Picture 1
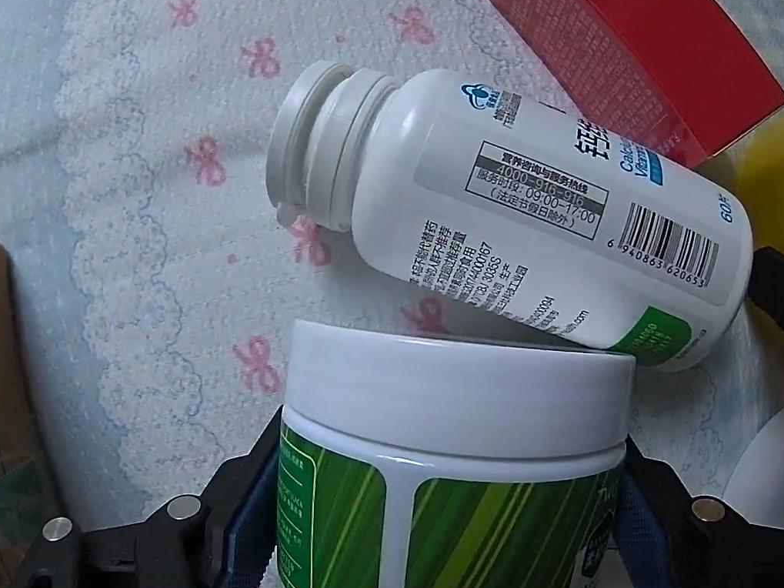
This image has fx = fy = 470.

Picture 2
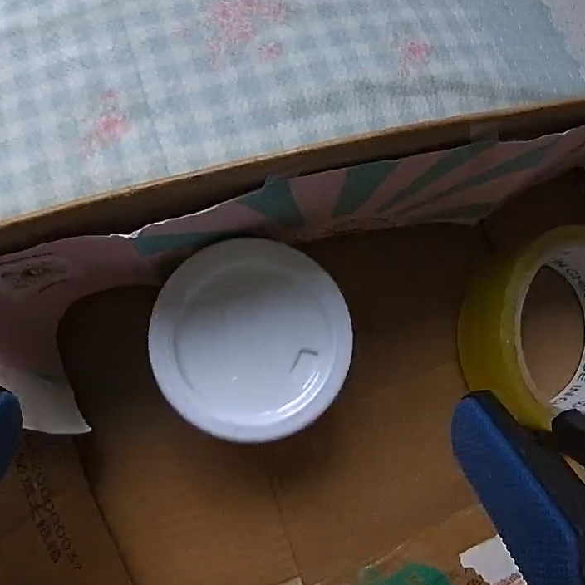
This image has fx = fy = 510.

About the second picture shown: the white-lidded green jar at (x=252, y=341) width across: 6.7 centimeters
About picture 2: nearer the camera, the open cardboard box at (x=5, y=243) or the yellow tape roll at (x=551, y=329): The open cardboard box
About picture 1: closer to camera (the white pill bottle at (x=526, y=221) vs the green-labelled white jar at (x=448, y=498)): The green-labelled white jar
